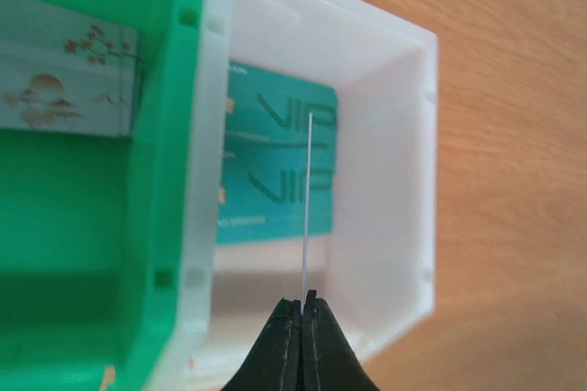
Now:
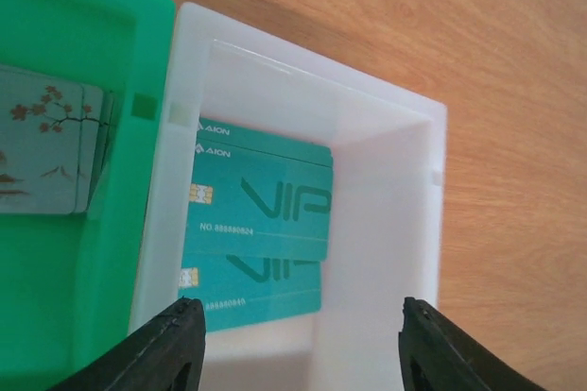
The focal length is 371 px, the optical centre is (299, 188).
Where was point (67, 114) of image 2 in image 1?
[109, 50]
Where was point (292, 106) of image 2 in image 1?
[302, 38]
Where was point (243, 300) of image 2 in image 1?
[263, 218]
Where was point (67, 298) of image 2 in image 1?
[115, 211]
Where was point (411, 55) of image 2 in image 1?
[405, 10]
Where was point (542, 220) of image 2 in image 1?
[533, 167]
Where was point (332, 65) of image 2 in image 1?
out of view
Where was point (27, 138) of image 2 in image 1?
[78, 68]
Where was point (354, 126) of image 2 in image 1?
[356, 60]
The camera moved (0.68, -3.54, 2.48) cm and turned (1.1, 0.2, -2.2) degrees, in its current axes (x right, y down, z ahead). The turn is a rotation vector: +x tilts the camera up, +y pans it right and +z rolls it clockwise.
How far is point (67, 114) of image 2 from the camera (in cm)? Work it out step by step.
Match in image 1: (109, 50)
Lens distortion: small
Without the rotation = (109, 50) rotated by (-1.1, -0.2, 2.2) degrees = (114, 51)
Parallax in y = 51 − 114 = -63 px
Pixels from centre = 51 − 188 = -137 px
Depth = (focal length × move down − pixels from centre × move ahead) / parallax = (371 × (-3.54) − (-137) × 2.48) / (-63) = (-1313.34 − (-339.76)) / (-63) = -973.58 / (-63) = 15.5 cm
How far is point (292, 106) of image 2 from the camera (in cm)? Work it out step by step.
Match in image 1: (302, 38)
Lens distortion: small
Without the rotation = (302, 38) rotated by (-1.1, -0.2, 2.2) degrees = (306, 46)
Parallax in y = 46 − 106 = -60 px
Pixels from centre = 46 − 188 = -142 px
Depth = (focal length × move down − pixels from centre × move ahead) / parallax = (371 × (-3.54) − (-142) × 2.48) / (-60) = (-1313.34 − (-352.16)) / (-60) = -961.18 / (-60) = 16.0 cm
